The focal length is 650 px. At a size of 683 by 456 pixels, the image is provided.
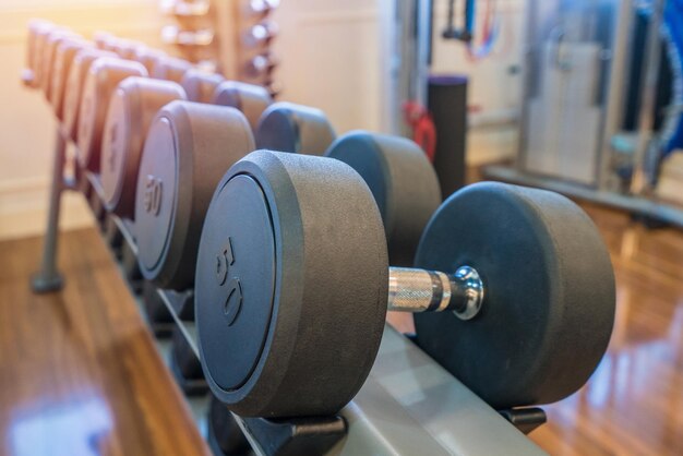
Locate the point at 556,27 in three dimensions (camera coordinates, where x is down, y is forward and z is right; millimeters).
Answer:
(-995, 3242, 1071)

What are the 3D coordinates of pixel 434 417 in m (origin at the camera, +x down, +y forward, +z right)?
(0.17, 0.58, 0.08)

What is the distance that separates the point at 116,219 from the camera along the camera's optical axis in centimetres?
118

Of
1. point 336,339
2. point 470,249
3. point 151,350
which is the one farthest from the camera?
point 151,350

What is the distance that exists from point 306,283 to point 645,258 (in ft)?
7.38

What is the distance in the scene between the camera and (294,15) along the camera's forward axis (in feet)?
10.6

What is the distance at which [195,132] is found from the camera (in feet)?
2.46

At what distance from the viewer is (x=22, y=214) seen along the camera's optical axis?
2.88m

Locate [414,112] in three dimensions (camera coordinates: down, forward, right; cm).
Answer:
(-50, 282, 31)

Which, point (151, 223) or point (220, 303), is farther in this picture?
point (151, 223)

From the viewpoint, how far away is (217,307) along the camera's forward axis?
583mm

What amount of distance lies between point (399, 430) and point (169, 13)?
2.68 meters

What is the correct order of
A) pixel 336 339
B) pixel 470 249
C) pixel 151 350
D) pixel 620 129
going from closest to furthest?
pixel 336 339 → pixel 470 249 → pixel 151 350 → pixel 620 129

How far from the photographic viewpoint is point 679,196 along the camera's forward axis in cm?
301

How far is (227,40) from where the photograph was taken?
308 cm

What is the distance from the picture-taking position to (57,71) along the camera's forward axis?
1668mm

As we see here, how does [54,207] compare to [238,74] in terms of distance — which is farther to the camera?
[238,74]

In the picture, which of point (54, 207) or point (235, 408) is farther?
point (54, 207)

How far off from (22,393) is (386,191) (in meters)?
1.33

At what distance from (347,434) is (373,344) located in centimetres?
9

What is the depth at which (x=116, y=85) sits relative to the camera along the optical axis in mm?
1180

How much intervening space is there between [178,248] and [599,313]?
1.47ft

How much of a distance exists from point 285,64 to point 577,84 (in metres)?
1.44
